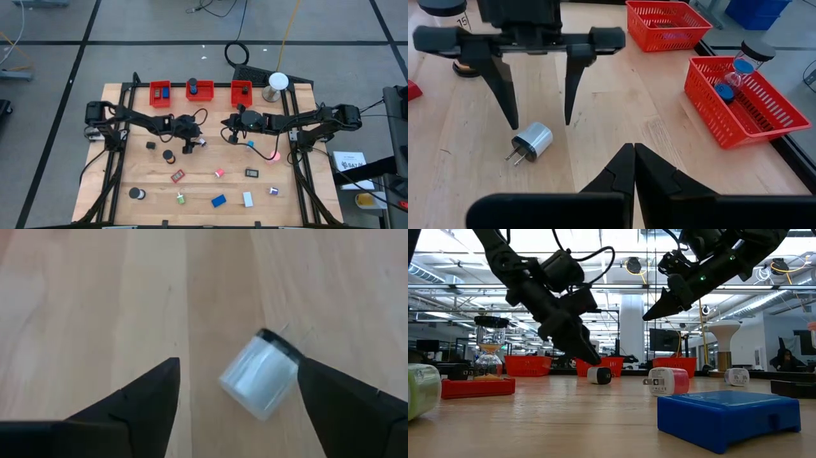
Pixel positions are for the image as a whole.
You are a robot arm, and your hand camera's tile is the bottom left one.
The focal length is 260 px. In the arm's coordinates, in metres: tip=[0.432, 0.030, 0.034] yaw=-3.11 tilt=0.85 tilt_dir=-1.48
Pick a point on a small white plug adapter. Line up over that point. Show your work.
Small white plug adapter: pixel (260, 377)
Going straight down, the gripper lands at: (238, 374)
Error right in the image ≈ 0.010 m
Error up in the image ≈ -0.002 m
Image right, in the arm's axes = (cos(yaw), sin(yaw)) = (cos(-3.11), sin(-3.11)) = (-1.000, -0.032)
Image up, in the arm's axes = (-sin(yaw), cos(yaw)) = (0.032, -1.000)
Move = error right · image right + error up · image up = 0.010 · (-1.000, -0.032) + (-0.002) · (0.032, -1.000) = (-0.010, 0.002) m
New position = tip + move = (0.432, 0.030) + (-0.010, 0.002) = (0.422, 0.032) m
Length of the move = √((-0.010)² + 0.002²) = 0.010 m
Lined up to begin with (within 0.02 m)? 0.010 < 0.02, so yes
